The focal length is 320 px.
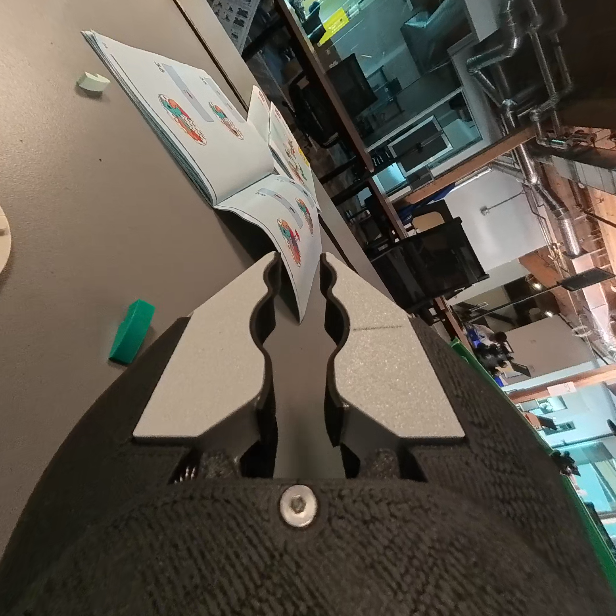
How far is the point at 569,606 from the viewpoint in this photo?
0.044 m

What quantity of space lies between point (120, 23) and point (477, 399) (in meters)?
0.331

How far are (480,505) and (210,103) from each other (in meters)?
0.354

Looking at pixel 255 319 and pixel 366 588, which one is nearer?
pixel 366 588

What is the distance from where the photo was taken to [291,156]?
0.476 meters

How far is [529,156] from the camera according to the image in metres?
4.608

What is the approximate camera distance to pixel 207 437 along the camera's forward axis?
66 millimetres

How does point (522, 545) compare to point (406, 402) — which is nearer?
point (522, 545)

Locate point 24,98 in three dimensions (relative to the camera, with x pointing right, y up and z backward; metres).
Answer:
(-0.125, 0.093, -0.131)

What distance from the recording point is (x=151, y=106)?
0.205 metres

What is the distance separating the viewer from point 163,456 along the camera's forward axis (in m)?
0.063

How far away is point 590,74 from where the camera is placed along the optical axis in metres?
3.615

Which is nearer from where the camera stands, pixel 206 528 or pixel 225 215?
pixel 206 528

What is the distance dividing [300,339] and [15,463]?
189mm

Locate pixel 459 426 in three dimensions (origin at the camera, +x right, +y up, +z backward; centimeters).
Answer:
(3.1, -2.4, -6.8)

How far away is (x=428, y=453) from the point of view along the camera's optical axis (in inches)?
2.52

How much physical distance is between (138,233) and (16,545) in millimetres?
136
